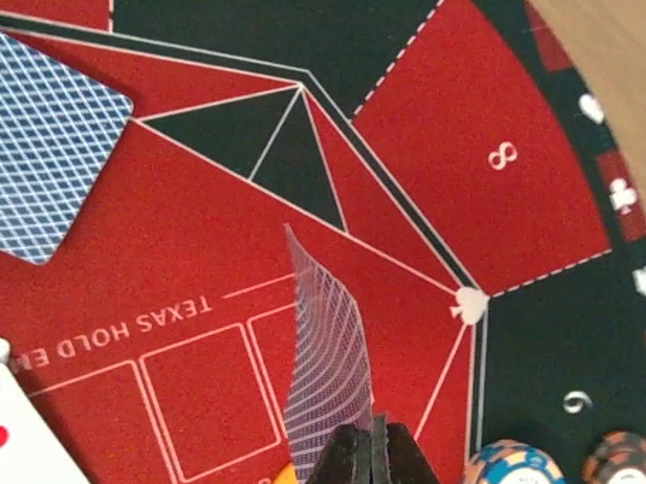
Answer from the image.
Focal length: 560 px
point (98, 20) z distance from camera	19.6 cm
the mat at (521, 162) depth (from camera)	23.3 cm
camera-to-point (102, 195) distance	19.1 cm
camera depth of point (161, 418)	18.8 cm
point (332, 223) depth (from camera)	21.0 cm
